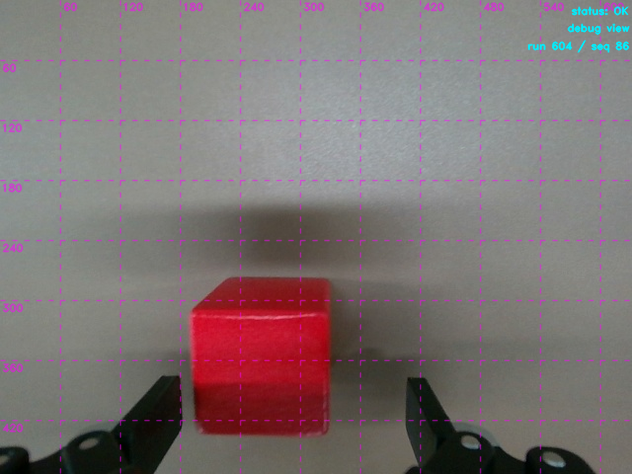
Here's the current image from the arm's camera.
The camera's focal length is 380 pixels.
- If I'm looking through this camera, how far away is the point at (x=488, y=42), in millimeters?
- 163 millimeters
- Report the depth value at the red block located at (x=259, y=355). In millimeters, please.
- 132 millimeters
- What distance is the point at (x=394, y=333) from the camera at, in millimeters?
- 185 millimeters
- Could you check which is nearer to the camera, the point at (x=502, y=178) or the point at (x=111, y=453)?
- the point at (x=111, y=453)
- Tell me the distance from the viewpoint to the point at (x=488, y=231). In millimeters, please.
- 176 millimeters
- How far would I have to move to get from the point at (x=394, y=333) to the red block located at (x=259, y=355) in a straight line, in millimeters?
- 78 millimeters
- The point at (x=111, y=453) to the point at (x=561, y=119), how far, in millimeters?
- 206 millimeters
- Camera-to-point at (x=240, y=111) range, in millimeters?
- 170 millimeters
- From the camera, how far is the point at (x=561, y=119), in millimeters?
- 167 millimeters
